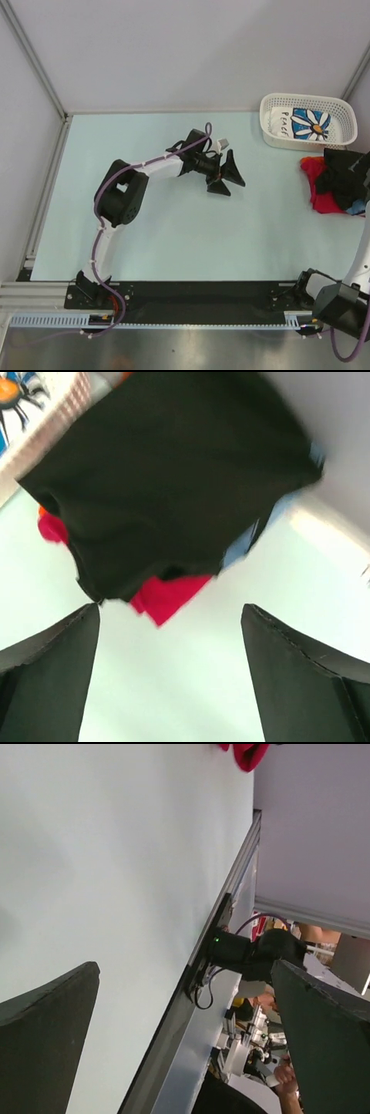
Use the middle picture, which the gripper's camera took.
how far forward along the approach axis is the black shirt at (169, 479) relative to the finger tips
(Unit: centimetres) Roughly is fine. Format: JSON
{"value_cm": 14}
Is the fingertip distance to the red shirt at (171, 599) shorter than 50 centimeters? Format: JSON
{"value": true}
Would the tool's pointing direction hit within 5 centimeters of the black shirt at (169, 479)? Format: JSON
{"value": true}
